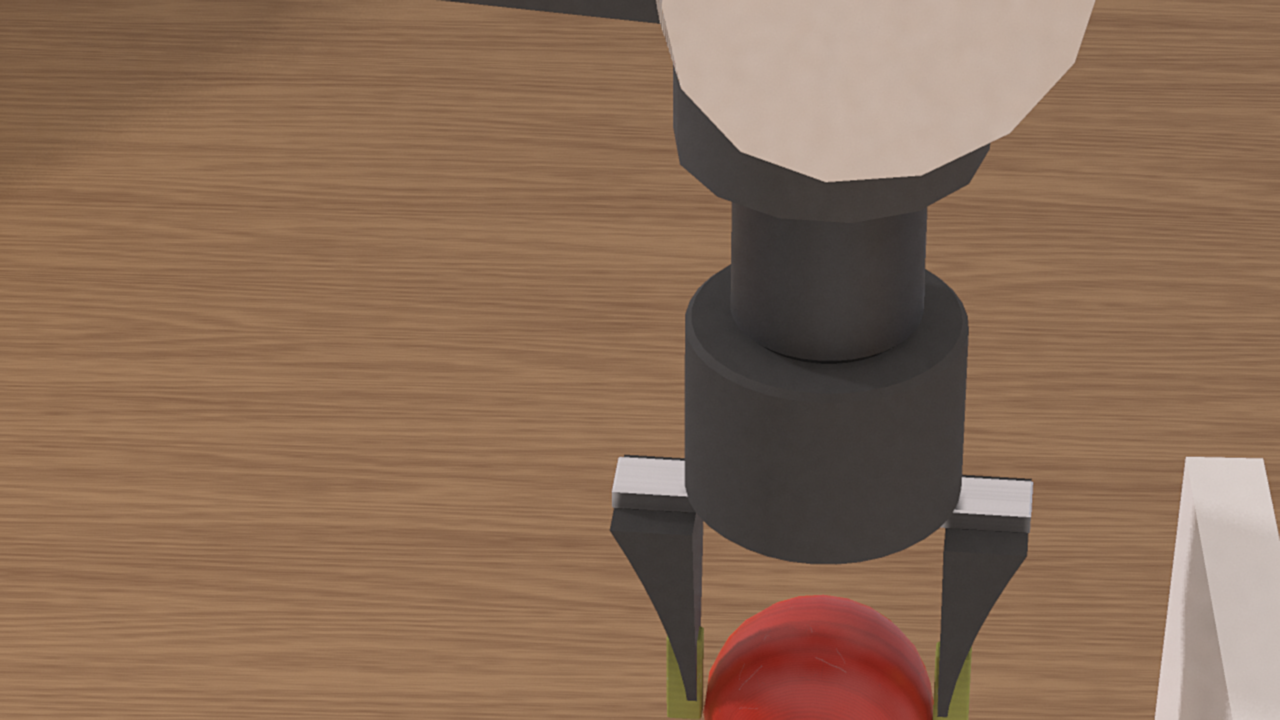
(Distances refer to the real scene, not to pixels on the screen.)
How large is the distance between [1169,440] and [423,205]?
65.9 centimetres

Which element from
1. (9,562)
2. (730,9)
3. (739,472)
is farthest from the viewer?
(9,562)

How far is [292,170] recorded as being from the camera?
3.483 meters

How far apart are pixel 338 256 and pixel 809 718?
7.575 ft

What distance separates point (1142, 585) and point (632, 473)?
199.6cm

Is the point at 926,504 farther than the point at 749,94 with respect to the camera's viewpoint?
Yes

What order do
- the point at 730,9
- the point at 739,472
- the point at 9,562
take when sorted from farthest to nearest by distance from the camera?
1. the point at 9,562
2. the point at 739,472
3. the point at 730,9

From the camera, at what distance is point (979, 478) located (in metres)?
1.084

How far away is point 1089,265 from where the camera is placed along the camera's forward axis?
3.392 metres

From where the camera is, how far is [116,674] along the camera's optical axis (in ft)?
9.574

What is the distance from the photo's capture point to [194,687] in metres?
2.908

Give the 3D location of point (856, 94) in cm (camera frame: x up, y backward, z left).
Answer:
(6.0, -94.4, -4.9)

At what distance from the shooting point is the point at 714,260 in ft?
11.102

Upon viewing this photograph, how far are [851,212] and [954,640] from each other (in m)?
0.151

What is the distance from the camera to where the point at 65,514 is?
10.083 feet

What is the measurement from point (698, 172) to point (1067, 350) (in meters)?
2.313

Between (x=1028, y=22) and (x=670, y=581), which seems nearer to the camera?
(x=1028, y=22)

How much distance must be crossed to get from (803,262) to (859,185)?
36mm

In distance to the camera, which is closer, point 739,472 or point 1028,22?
point 1028,22

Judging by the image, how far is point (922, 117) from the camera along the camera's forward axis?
951 mm

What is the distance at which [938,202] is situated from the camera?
346.7 cm

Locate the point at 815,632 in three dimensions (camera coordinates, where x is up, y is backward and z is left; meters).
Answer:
(-0.071, -1.098, -0.046)

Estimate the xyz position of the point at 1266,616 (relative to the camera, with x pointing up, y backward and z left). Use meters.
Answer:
(-0.063, -1.035, -0.154)
